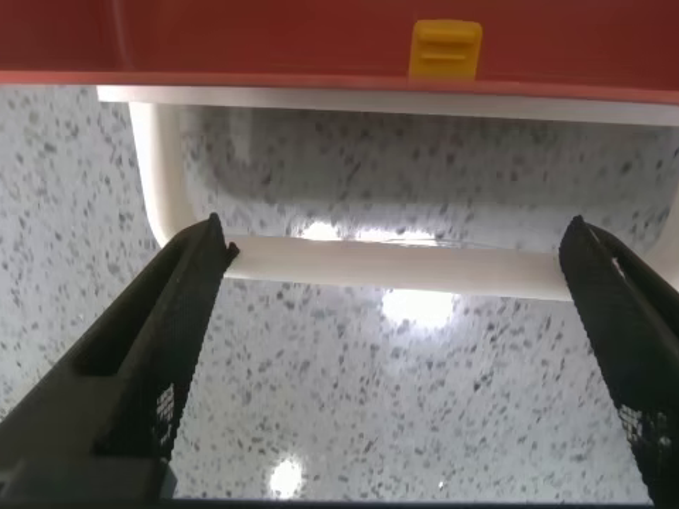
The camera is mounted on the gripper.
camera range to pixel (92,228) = 174 millimetres
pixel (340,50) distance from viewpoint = 141 millimetres
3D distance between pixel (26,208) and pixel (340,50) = 129 millimetres
